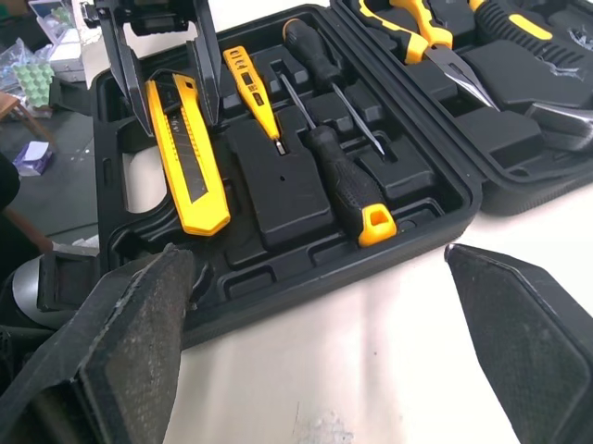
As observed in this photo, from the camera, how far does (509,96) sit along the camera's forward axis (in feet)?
0.658

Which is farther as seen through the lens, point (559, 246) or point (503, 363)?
point (559, 246)

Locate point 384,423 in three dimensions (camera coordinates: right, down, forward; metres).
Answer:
(0.034, 0.078, 0.141)

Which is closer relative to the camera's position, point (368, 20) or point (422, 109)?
point (422, 109)

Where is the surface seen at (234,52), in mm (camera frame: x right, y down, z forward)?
(-46, -128, 270)

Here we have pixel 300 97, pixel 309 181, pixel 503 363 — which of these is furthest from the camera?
pixel 300 97

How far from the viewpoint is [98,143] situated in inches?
8.74

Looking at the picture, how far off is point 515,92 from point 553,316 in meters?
0.185

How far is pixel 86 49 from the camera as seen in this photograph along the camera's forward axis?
0.334 m

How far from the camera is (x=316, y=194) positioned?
188 millimetres

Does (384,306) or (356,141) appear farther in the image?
(356,141)

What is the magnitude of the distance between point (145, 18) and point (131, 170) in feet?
0.300

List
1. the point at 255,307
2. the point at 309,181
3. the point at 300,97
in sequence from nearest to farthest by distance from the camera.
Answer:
the point at 255,307, the point at 309,181, the point at 300,97

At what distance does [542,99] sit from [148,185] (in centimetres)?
22.9

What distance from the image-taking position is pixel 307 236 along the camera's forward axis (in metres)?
0.180

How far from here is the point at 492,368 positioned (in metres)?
0.079

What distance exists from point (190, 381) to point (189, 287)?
7.9 cm

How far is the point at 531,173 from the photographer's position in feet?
0.597

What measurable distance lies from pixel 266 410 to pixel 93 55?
335 millimetres

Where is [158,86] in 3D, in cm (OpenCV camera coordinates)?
(-8.7, -8.7, 22.9)

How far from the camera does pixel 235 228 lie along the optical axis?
0.623 ft

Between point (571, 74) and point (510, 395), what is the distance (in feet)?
0.690

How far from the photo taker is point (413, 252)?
0.167 metres
